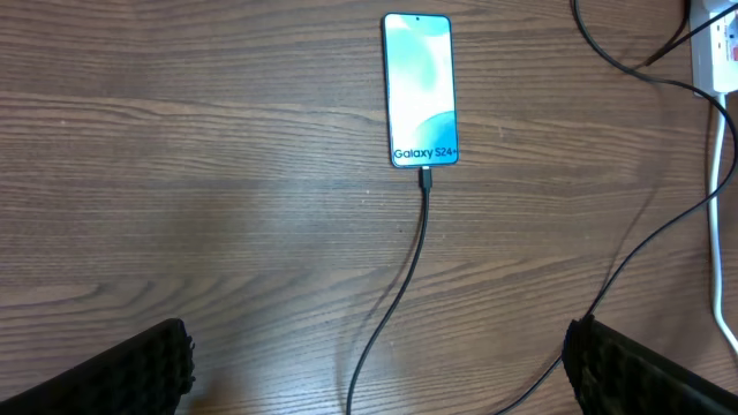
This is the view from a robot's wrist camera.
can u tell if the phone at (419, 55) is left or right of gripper Right
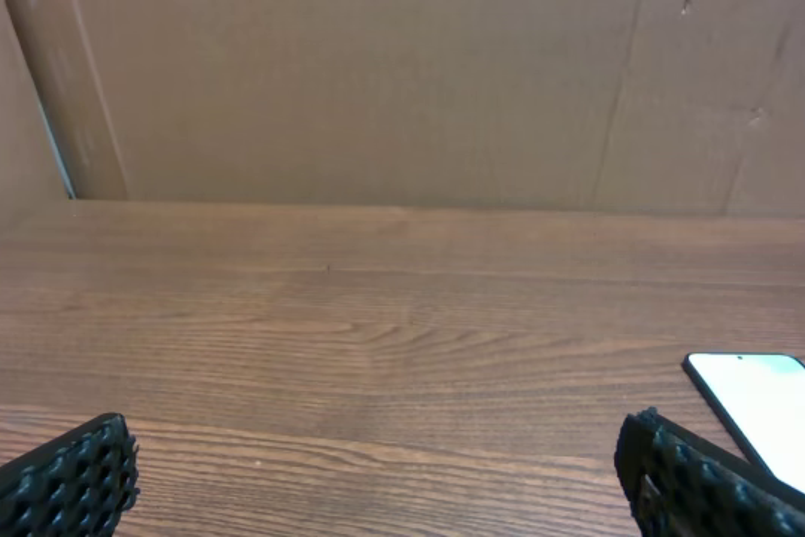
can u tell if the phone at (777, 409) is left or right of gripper Right
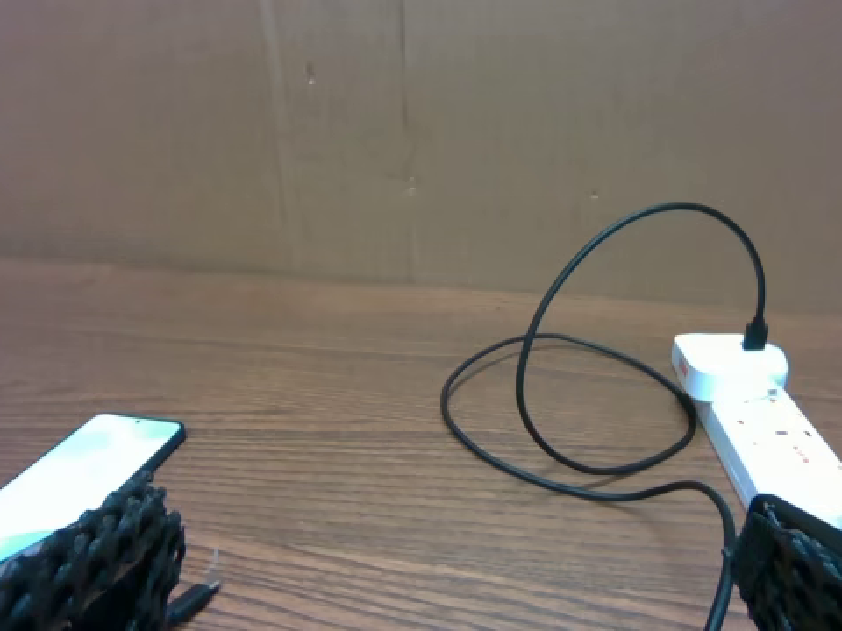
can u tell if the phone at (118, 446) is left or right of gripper Left
